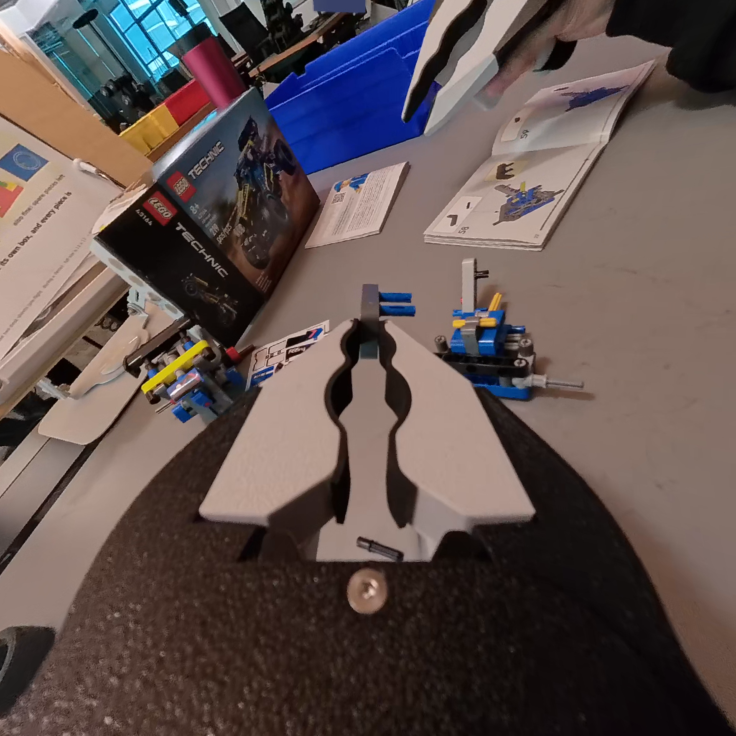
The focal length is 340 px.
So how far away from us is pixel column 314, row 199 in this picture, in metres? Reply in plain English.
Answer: Judging by eye, pixel column 314, row 199 is 0.448 metres from the camera.
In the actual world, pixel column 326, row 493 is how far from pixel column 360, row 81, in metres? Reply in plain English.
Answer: Going straight from pixel column 326, row 493 to pixel column 360, row 81 covers 0.516 metres.
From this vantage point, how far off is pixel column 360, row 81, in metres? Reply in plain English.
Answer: Pixel column 360, row 81 appears at a camera distance of 0.412 metres.
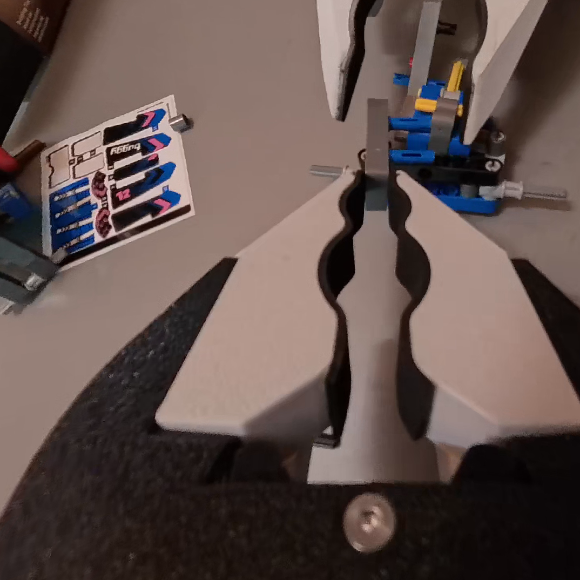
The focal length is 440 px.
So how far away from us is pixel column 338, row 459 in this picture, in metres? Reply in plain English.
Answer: Judging by eye, pixel column 338, row 459 is 0.173 metres from the camera.
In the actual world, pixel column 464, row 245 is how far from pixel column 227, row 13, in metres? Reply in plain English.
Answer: Going straight from pixel column 464, row 245 to pixel column 227, row 13 covers 0.231 metres.
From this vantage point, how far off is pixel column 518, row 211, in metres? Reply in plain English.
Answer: Pixel column 518, row 211 appears at a camera distance of 0.162 metres.
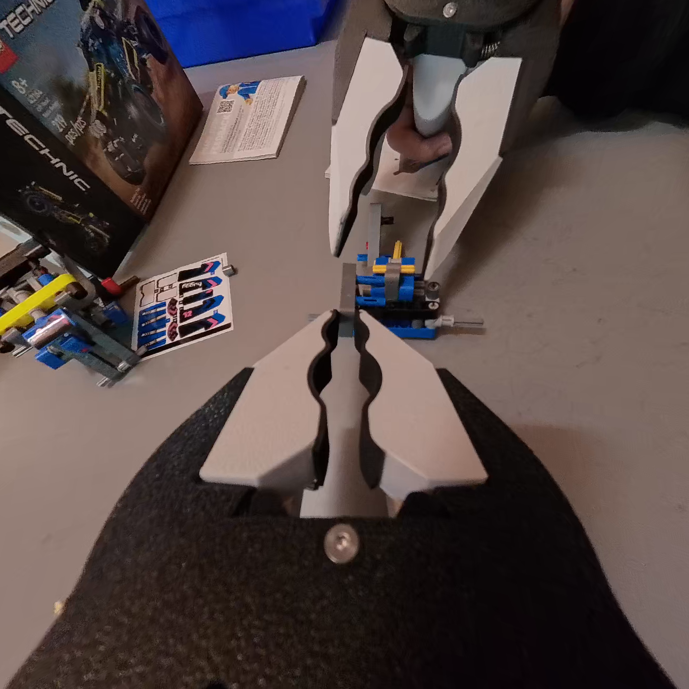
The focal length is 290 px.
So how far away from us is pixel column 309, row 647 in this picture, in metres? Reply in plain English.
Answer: Judging by eye, pixel column 309, row 647 is 0.039 metres from the camera.
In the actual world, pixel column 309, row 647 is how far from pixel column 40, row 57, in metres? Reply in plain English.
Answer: Going straight from pixel column 309, row 647 to pixel column 40, row 57 covers 0.349 metres.
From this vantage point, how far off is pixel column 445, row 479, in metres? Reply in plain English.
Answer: Pixel column 445, row 479 appears at a camera distance of 0.064 metres.
